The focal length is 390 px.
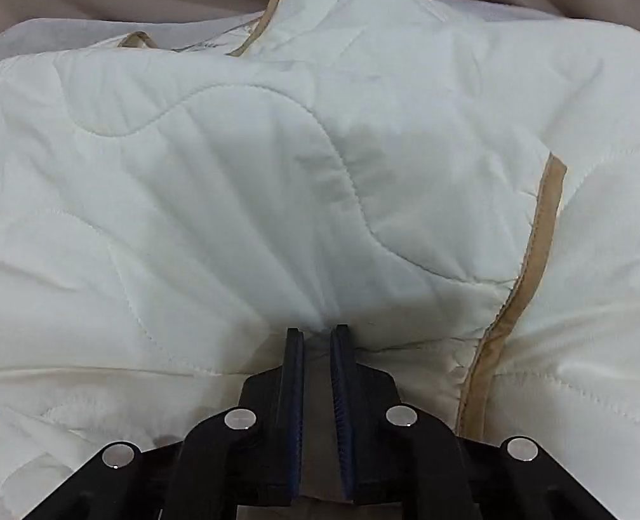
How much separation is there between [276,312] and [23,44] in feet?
1.383

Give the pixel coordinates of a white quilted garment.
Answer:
(285,175)

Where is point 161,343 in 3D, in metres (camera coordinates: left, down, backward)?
(0.051, 0.027, -0.117)

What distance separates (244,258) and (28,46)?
395 millimetres

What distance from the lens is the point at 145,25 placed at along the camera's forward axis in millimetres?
297

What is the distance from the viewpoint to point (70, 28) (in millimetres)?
289

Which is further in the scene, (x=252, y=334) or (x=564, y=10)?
(x=564, y=10)

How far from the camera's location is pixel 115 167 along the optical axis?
123 mm

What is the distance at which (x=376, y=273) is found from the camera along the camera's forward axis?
11.5 cm

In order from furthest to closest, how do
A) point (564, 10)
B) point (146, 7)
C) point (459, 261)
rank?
point (146, 7)
point (564, 10)
point (459, 261)

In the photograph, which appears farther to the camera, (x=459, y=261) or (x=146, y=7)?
(x=146, y=7)

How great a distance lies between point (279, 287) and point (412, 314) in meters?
0.041

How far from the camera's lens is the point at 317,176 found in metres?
0.114

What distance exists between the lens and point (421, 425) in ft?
0.226

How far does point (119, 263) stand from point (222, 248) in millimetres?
38

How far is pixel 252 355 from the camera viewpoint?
0.389ft

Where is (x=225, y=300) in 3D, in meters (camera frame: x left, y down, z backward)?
(0.030, 0.013, -0.122)

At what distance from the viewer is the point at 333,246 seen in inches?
4.58
